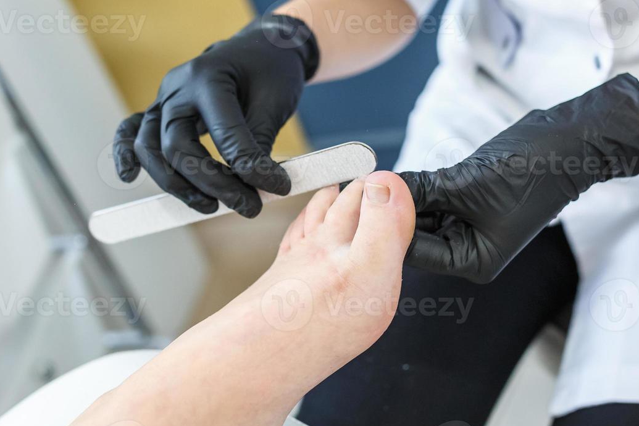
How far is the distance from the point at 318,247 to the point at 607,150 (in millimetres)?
241

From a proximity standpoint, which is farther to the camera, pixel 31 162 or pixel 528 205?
pixel 31 162

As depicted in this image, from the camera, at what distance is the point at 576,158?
537 mm

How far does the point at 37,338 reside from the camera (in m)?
1.02

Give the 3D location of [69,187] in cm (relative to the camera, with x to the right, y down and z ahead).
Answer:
(-42, -4, 116)

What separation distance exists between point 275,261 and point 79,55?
0.77 meters

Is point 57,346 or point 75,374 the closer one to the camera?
point 75,374

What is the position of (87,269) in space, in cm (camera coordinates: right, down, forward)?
(-38, 9, 114)

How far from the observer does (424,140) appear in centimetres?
76

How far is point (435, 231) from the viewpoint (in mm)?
570

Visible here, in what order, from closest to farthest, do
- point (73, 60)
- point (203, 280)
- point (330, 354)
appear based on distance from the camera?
point (330, 354) < point (203, 280) < point (73, 60)

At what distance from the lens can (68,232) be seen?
112 cm

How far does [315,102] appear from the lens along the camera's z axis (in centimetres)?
134

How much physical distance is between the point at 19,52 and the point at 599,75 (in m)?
0.87

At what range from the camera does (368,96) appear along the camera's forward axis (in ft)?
4.28

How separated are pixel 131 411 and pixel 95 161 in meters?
0.80

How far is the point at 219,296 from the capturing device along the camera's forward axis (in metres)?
0.75

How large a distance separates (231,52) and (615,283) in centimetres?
42

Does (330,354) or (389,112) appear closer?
(330,354)

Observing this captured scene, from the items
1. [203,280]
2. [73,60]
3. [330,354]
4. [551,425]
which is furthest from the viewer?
[73,60]

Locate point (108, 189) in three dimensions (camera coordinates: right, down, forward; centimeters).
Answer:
(-37, -4, 121)

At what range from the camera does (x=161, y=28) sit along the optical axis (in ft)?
4.32

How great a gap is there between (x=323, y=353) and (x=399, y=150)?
53cm
